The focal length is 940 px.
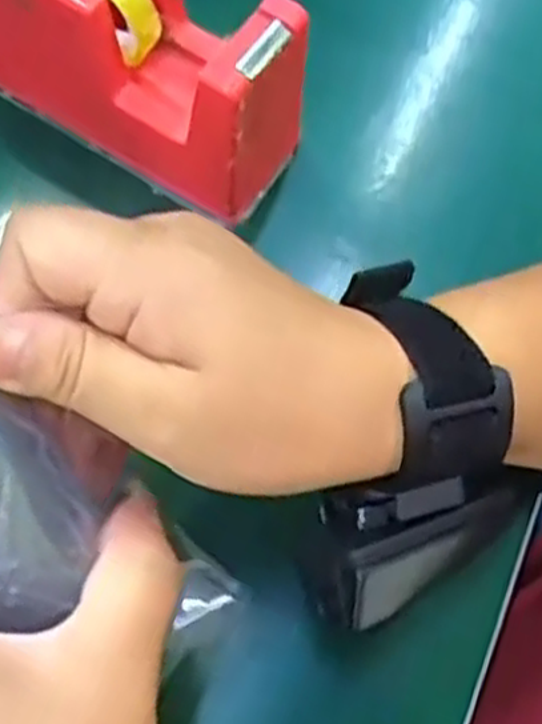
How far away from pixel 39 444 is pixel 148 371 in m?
0.036

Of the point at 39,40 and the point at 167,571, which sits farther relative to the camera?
the point at 39,40

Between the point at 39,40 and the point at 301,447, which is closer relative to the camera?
the point at 301,447

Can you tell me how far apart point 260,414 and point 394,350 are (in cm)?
4.9

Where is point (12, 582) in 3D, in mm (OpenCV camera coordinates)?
(-61, 52, 228)

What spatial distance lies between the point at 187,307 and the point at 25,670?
0.087m

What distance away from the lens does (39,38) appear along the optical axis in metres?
0.336

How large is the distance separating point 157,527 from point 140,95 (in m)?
0.173

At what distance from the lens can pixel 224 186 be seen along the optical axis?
343 mm

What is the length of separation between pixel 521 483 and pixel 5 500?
0.535 ft

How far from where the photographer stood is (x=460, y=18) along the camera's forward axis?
418mm

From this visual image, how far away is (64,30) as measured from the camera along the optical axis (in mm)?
326

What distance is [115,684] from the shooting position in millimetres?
213

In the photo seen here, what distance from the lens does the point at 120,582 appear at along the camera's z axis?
9.01 inches

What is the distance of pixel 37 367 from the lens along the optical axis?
215 mm

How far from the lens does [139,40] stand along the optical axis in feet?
1.070

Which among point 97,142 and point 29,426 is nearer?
point 29,426

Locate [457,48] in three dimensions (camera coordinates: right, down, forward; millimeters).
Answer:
(82, -137, 403)

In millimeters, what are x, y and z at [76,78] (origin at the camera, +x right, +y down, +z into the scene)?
(-71, -104, 343)

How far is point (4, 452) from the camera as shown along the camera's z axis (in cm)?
22.0

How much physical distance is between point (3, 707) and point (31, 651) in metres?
0.014

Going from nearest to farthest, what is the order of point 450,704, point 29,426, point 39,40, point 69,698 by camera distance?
point 69,698 < point 29,426 < point 450,704 < point 39,40

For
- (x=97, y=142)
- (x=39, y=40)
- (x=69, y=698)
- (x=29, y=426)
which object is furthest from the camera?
(x=97, y=142)
